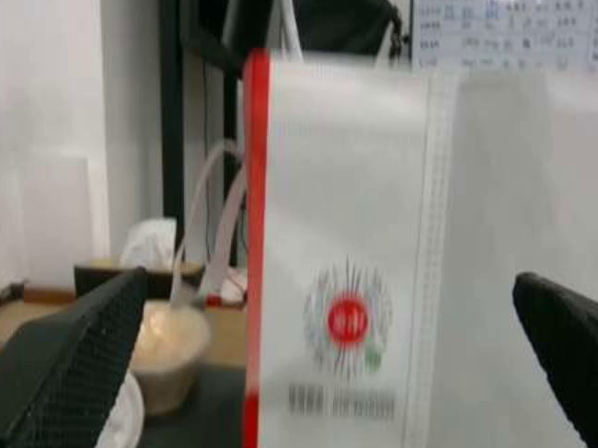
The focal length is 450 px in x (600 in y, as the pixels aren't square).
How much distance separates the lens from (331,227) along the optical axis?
211mm

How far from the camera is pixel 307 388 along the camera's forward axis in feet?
0.718

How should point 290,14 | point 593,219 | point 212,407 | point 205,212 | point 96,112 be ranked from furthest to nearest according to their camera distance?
point 205,212, point 290,14, point 96,112, point 212,407, point 593,219

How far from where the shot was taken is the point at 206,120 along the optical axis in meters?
1.449

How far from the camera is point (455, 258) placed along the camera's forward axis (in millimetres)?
207

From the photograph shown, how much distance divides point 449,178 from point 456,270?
32 millimetres

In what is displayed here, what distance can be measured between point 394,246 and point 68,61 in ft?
2.850

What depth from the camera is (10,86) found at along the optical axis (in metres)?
0.896

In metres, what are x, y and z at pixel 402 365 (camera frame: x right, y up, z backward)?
(0.050, -0.052, -0.214)

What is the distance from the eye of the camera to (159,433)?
499mm

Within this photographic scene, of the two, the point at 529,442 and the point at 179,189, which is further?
the point at 179,189

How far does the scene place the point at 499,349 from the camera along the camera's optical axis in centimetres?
20.5

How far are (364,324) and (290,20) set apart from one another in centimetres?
117.1

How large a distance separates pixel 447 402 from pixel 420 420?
0.015 m

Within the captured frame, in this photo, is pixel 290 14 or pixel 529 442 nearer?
pixel 529 442

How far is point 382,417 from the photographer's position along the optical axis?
0.712 feet

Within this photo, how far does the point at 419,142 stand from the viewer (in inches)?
8.10

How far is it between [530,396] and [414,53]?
2.476m

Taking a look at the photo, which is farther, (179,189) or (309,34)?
(309,34)

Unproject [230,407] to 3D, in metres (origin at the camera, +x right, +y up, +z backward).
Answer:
(-0.088, -0.176, -0.557)

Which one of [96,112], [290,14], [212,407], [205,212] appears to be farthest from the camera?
[205,212]

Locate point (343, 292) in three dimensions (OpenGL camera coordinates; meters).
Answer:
(0.021, -0.025, -0.214)

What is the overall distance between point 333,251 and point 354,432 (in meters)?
0.070
